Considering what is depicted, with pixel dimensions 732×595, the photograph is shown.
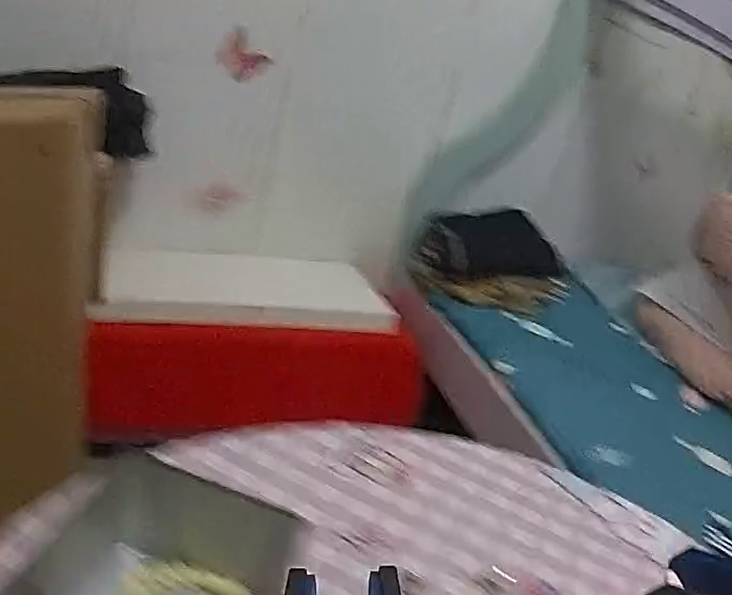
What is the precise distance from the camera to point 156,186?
1512 millimetres

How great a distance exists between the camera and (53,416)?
890 millimetres

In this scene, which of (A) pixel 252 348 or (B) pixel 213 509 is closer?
(B) pixel 213 509

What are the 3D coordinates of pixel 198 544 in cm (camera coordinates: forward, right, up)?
(30.3, -8.3, -12.0)

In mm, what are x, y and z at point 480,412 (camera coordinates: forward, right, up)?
(1329, 235, -233)

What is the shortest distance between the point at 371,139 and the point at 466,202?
319mm

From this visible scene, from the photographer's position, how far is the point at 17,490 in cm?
90.9

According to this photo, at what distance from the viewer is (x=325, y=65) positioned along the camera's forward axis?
1.52 meters

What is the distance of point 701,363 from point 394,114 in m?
0.96

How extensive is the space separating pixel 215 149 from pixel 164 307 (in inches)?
16.99

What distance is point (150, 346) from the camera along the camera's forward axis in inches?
50.05

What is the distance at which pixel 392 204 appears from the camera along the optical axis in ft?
5.66

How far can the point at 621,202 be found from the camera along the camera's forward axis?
75.41 inches

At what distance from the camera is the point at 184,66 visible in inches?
55.67

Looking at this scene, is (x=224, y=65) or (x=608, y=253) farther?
(x=608, y=253)

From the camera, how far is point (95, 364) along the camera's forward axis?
4.074 feet

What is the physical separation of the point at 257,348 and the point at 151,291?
258mm

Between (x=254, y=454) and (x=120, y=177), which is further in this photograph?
(x=120, y=177)

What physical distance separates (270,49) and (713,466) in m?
1.30

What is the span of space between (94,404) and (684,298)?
1.44 m

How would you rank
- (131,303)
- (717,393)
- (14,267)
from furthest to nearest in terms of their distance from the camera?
(717,393) > (131,303) > (14,267)

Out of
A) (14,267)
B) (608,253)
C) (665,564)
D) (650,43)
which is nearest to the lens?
(665,564)

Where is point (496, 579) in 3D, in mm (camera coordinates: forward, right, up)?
(358, 78, -163)
